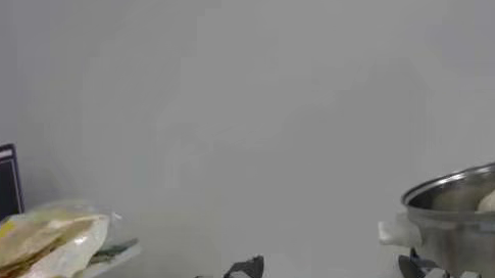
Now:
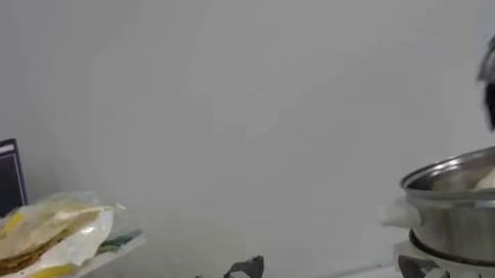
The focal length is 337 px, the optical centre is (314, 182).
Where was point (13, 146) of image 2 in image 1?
[12, 152]
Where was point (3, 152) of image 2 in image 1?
[1, 158]
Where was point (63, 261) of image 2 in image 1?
[53, 272]
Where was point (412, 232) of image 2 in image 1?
[413, 250]
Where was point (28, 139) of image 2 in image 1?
[26, 144]
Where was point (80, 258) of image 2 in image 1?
[71, 269]
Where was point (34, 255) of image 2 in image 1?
[25, 264]
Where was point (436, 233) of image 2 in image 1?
[437, 254]
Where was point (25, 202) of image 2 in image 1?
[21, 210]
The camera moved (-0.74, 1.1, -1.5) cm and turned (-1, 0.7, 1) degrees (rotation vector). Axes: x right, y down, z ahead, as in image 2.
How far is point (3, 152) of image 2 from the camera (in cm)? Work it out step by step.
In image 1: (1, 158)
Lens distortion: small
Without the rotation = (1, 158) rotated by (1, -0.7, -1) degrees = (-8, 157)
Shift in x = -8 - 3 = -11 px
Pixels from centre = -8 - 314 = -322 px
Depth = (focal length · move right - pixels from centre · move ahead) / shift = (337 · (-0.74) - (-322) · (-1.5)) / (-11) = (-249.38 - 483) / (-11) = -732.38 / (-11) = 66.6 cm
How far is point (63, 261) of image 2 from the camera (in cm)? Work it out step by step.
In image 1: (53, 272)
Lens distortion: small
Without the rotation = (53, 272) rotated by (1, -0.7, -1) degrees = (49, 271)
Shift in x = 49 - 63 = -14 px
Pixels from centre = 49 - 314 = -265 px
Depth = (focal length · move right - pixels from centre · move ahead) / shift = (337 · (-0.74) - (-265) · (-1.5)) / (-14) = (-249.38 - 397.5) / (-14) = -646.88 / (-14) = 46.2 cm
